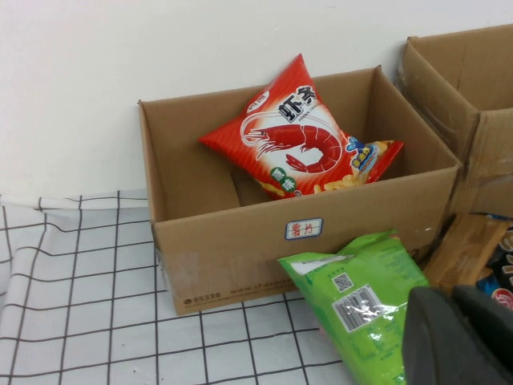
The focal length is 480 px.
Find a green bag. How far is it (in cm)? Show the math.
Position in the image: (361, 296)
Opposite edges: (326, 332), (421, 271)
Size in the image = √((421 - 326)² + (332 - 271)²) = 113 px
Real size ≈ 10.3 cm
Depth = focal length · real size / size in the image = 480 · 10.3 / 113 = 43.8 cm
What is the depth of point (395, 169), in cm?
60.6
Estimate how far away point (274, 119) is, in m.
0.56
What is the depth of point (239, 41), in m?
0.58
